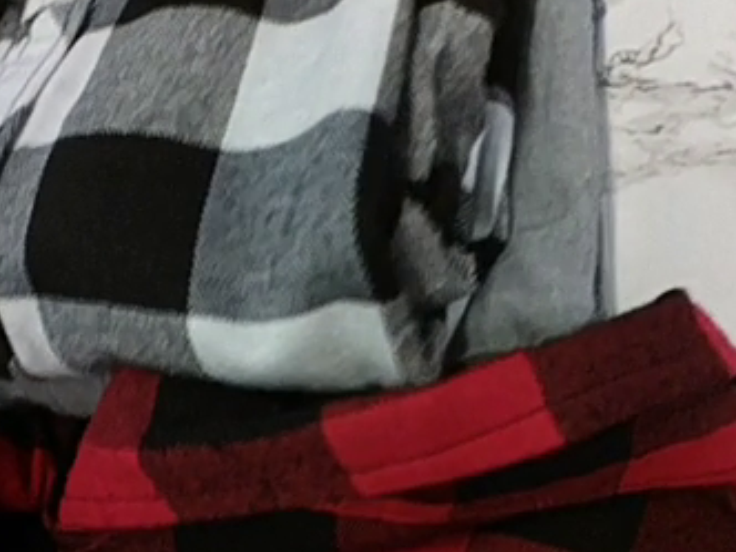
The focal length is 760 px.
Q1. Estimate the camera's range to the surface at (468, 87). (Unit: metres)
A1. 0.147 m.

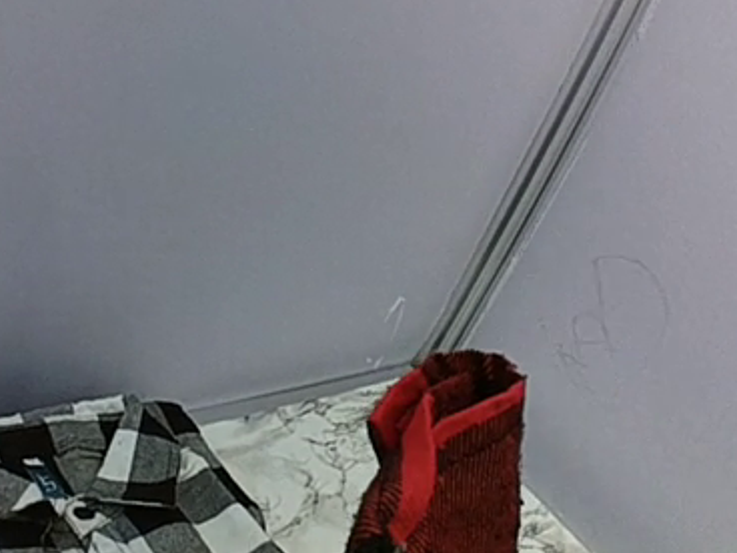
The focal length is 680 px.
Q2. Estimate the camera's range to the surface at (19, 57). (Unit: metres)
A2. 0.322 m.

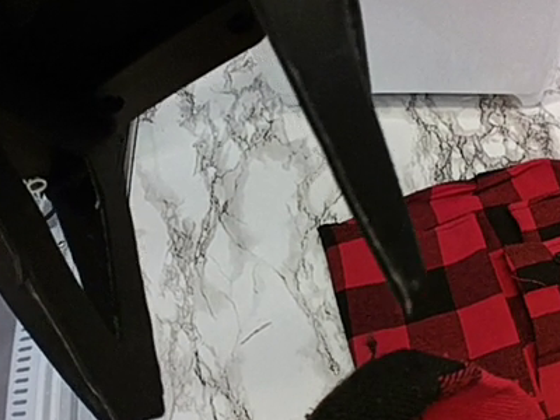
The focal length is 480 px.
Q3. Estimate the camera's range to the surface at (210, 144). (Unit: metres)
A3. 0.510 m.

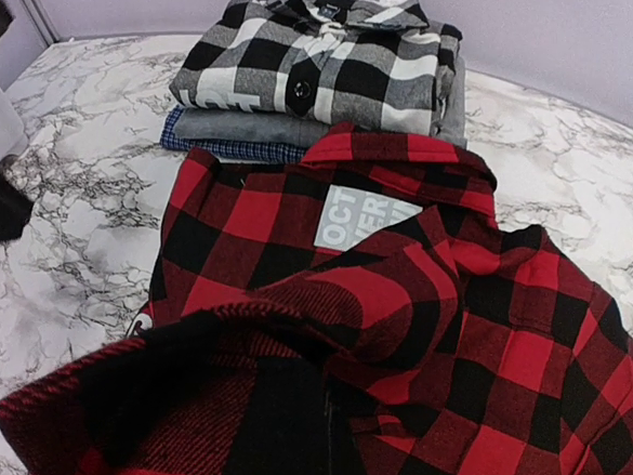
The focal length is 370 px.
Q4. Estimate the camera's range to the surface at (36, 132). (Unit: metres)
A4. 0.419 m.

